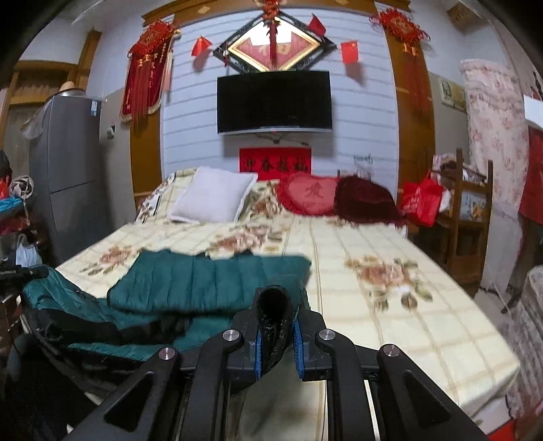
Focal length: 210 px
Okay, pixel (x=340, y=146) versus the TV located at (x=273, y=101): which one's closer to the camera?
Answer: the TV located at (x=273, y=101)
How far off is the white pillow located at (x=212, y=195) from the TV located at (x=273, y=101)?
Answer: 27.0 in
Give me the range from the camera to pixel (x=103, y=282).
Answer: 18.3 in
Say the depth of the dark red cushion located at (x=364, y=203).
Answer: 47.6 in
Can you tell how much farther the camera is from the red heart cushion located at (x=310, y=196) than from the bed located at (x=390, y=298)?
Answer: 32.9 in
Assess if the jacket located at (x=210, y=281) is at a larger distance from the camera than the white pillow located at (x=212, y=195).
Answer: no
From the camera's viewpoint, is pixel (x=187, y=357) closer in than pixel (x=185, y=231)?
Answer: yes
